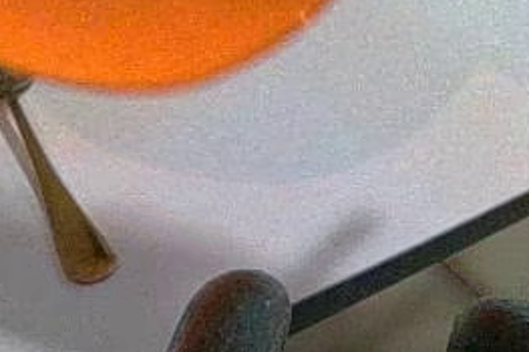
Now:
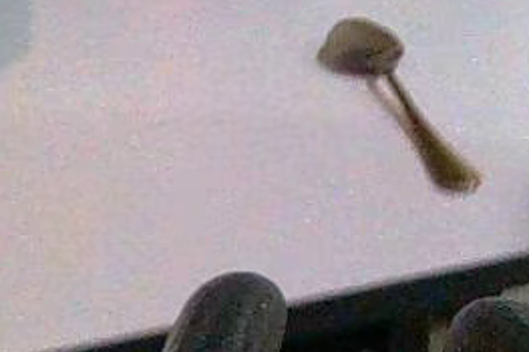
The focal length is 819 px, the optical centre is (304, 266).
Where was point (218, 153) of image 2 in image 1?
out of view
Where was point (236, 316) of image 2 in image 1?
on the gripper
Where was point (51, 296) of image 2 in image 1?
out of view
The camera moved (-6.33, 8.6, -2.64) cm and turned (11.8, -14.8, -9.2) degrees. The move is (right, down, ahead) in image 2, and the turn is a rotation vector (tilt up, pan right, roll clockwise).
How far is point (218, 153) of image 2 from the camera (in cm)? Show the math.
In image 1: out of view, so can't triangulate
Depth by eye ≈ 34.4 cm
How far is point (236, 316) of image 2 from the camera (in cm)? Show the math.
In image 1: it moves with the camera, so can't triangulate
Depth by eye ≈ 8.7 cm
